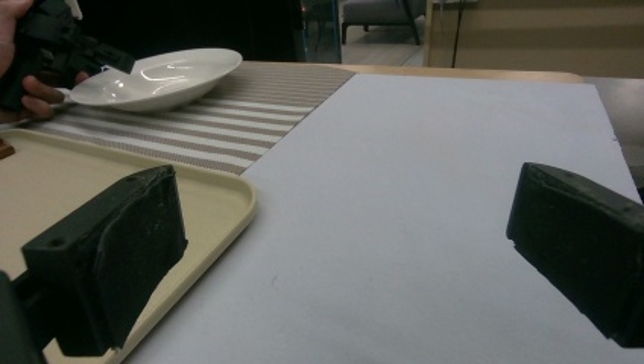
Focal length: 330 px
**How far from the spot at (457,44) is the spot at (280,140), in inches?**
A string stretched from the spot at (280,140) to the spot at (457,44) would measure 51 inches.

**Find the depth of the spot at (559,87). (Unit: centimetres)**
Seen from the camera, the spot at (559,87) lies at a depth of 35 centimetres.

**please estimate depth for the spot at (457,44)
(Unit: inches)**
The distance from the camera to the spot at (457,44) is 53 inches.

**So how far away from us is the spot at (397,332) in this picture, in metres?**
Along the camera's viewing axis, the spot at (397,332) is 0.15 metres out.

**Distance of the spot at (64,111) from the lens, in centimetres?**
The z-distance from the camera to the spot at (64,111) is 45 centimetres.

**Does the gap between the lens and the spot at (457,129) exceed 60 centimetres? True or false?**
False

